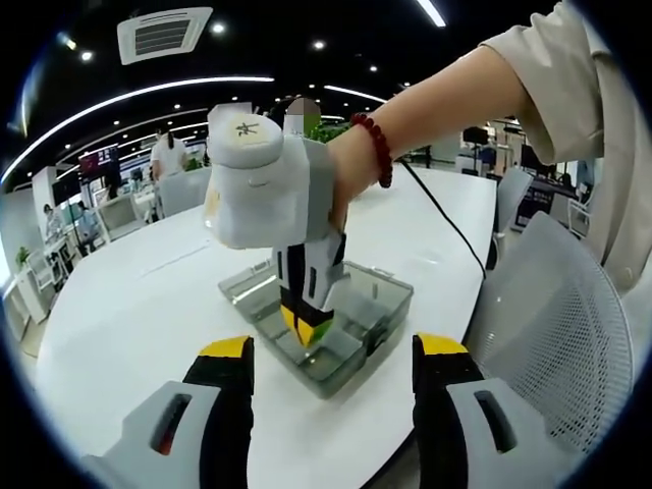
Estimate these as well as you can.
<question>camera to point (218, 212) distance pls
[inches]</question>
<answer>around 4.0 inches</answer>
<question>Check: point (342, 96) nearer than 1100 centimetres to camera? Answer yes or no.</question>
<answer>yes</answer>
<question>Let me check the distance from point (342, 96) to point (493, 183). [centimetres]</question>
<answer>around 503.5 centimetres</answer>
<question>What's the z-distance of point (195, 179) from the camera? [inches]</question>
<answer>around 38.8 inches</answer>
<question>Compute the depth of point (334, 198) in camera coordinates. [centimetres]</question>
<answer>around 13.5 centimetres</answer>
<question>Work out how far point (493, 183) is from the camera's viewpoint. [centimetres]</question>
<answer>around 118.4 centimetres</answer>
